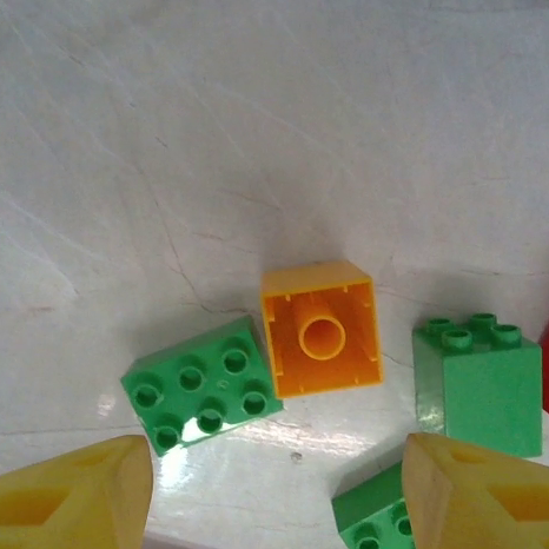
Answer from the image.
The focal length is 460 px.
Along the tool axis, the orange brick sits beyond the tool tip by 4.9 centimetres.
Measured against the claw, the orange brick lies right.
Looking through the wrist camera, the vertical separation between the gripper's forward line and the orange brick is 0.8 centimetres up.
